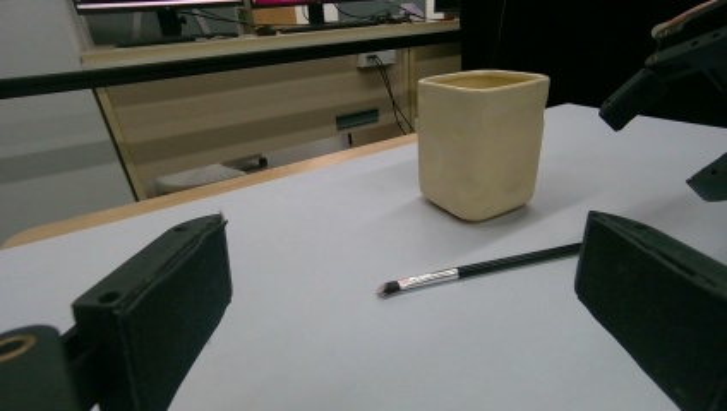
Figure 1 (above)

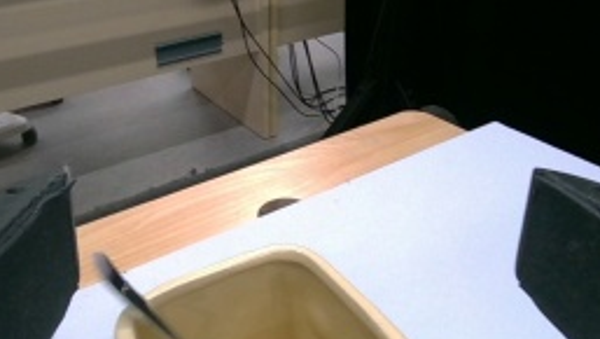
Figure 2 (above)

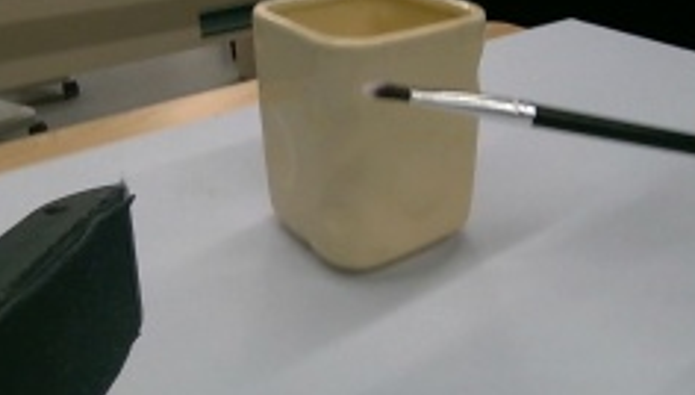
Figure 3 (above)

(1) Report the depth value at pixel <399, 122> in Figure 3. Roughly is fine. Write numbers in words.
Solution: twenty-five centimetres
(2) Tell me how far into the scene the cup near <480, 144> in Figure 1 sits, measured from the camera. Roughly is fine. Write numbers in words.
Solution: twenty-seven centimetres
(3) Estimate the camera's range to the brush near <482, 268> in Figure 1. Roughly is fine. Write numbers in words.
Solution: twenty-five centimetres
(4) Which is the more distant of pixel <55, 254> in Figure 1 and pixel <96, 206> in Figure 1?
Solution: pixel <96, 206> in Figure 1
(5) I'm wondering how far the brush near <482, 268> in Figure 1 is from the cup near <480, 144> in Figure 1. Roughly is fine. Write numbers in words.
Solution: nine centimetres
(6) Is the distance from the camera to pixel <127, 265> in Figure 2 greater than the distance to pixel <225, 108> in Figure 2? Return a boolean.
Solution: false
